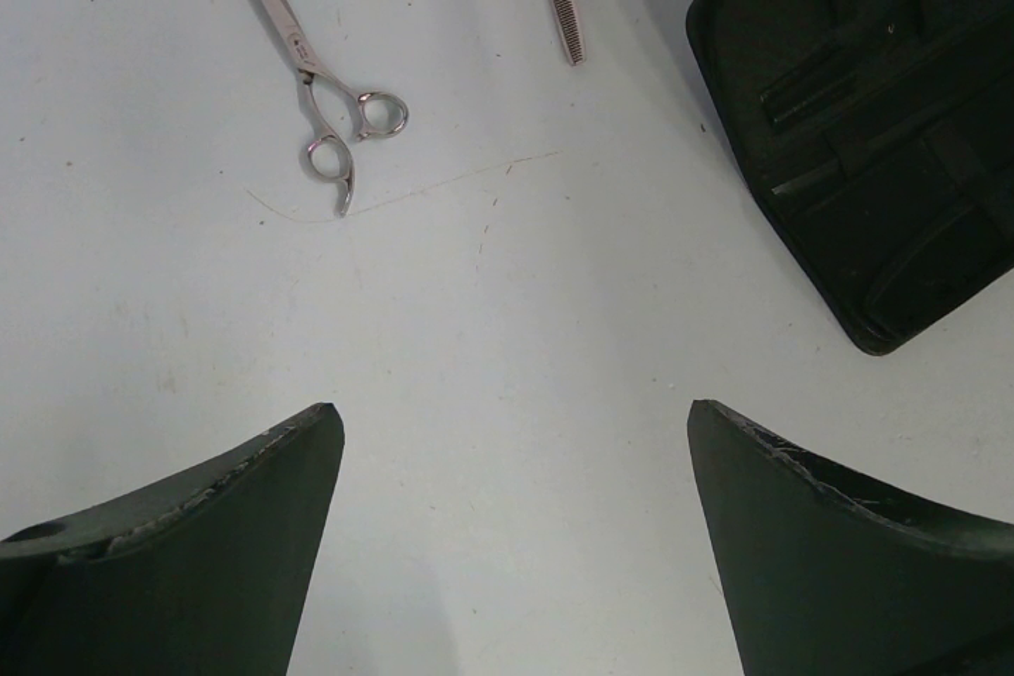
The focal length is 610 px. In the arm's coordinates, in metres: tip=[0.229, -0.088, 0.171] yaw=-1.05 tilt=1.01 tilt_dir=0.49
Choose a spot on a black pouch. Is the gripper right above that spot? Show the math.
Black pouch: at (916, 111)
Going straight down, the gripper lands at: (503, 420)
Gap right in the picture ≈ 0.230 m
Gap up in the picture ≈ 0.169 m
Picture right, in the arm's axes = (cos(yaw), sin(yaw)) = (cos(-1.05), sin(-1.05)) = (0.498, -0.867)
Picture up, in the arm's axes = (-sin(yaw), cos(yaw)) = (0.867, 0.498)
Move = gap right × picture right + gap up × picture up = 0.230 × (0.498, -0.867) + 0.169 × (0.867, 0.498) = (0.261, -0.115) m
Target = tip + move = (0.229, -0.088) + (0.261, -0.115) = (0.490, -0.203) m
Distance to move = √(0.261² + (-0.115)²) = 0.285 m
Lined up (within 0.02 m)? 0.285 ≥ 0.02, so no
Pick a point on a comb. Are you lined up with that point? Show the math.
Comb: at (571, 31)
Going straight down, the gripper lands at: (503, 420)
Gap right in the picture ≈ 0.037 m
Gap up in the picture ≈ 0.214 m
Picture right, in the arm's axes = (cos(yaw), sin(yaw)) = (cos(-1.05), sin(-1.05)) = (0.498, -0.867)
Picture up, in the arm's axes = (-sin(yaw), cos(yaw)) = (0.867, 0.498)
Move = gap right × picture right + gap up × picture up = 0.037 × (0.498, -0.867) + 0.214 × (0.867, 0.498) = (0.204, 0.074) m
Target = tip + move = (0.229, -0.088) + (0.204, 0.074) = (0.433, -0.014) m
Distance to move = √(0.204² + 0.074²) = 0.217 m
Lined up (within 0.02 m)? 0.217 ≥ 0.02, so no
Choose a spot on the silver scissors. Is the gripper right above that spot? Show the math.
Silver scissors: at (306, 62)
Going straight down, the gripper lands at: (503, 420)
Gap right in the picture ≈ -0.106 m
Gap up in the picture ≈ 0.191 m
Picture right, in the arm's axes = (cos(yaw), sin(yaw)) = (cos(-1.05), sin(-1.05)) = (0.498, -0.867)
Picture up, in the arm's axes = (-sin(yaw), cos(yaw)) = (0.867, 0.498)
Move = gap right × picture right + gap up × picture up = -0.106 × (0.498, -0.867) + 0.191 × (0.867, 0.498) = (0.113, 0.187) m
Target = tip + move = (0.229, -0.088) + (0.113, 0.187) = (0.342, 0.099) m
Distance to move = √(0.113² + 0.187²) = 0.218 m
Lined up (within 0.02 m)? 0.218 ≥ 0.02, so no
